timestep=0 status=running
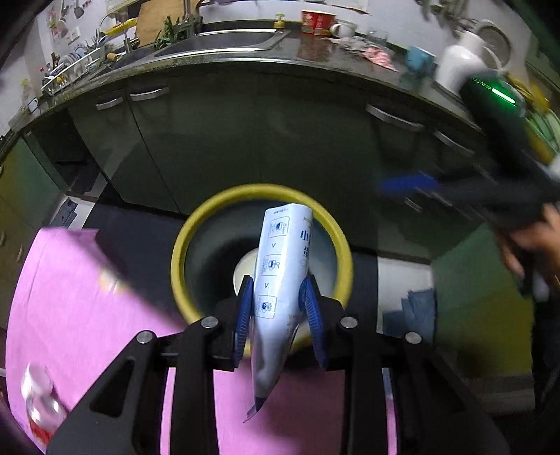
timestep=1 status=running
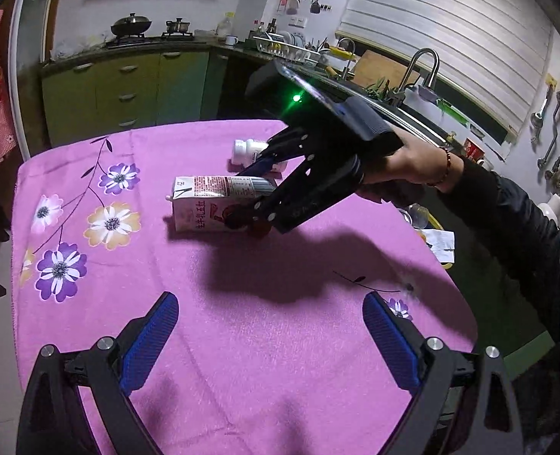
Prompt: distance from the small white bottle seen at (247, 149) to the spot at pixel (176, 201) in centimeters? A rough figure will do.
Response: 16

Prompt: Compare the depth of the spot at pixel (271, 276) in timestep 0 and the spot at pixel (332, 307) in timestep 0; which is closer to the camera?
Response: spot at pixel (332, 307) in timestep 0

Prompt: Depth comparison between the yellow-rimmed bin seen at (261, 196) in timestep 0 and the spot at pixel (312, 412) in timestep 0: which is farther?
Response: yellow-rimmed bin seen at (261, 196) in timestep 0

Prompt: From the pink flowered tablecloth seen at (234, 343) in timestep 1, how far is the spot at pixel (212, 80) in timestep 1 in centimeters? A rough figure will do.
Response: 185

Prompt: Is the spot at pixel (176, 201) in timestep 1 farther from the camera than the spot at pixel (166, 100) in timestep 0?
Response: no

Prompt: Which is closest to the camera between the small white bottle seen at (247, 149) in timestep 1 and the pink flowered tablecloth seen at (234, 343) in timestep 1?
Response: pink flowered tablecloth

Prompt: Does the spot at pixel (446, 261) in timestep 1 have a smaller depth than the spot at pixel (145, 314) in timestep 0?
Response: no

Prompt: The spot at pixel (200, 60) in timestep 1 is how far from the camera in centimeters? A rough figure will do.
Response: 138

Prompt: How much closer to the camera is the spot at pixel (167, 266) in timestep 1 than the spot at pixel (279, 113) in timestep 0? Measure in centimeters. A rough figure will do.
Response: 23

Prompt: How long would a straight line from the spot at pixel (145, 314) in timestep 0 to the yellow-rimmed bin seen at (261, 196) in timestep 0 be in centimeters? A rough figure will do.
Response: 22

